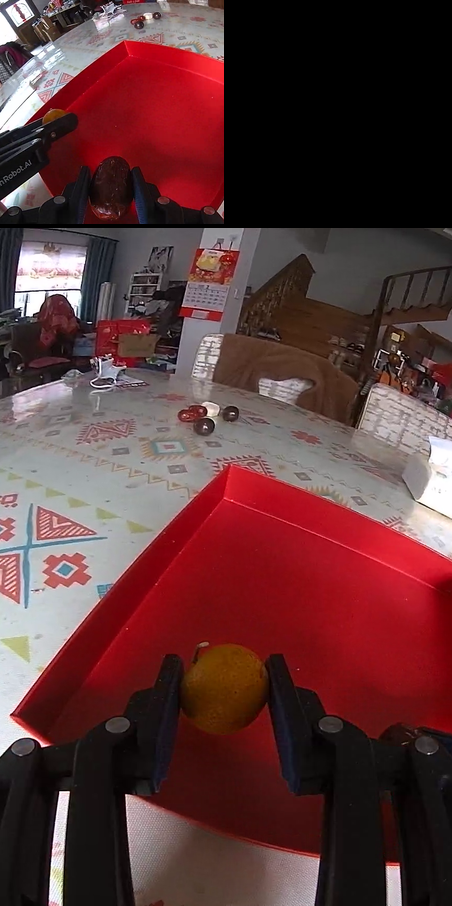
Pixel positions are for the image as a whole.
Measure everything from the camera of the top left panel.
- farther from camera (pixel [174, 88] vs the dark brown date seen at [111, 188]): Pixel [174, 88].
- pixel [130, 104] depth (from camera): 8 inches.
- direct distance pixel [68, 67]–pixel [130, 104]: 9 inches.
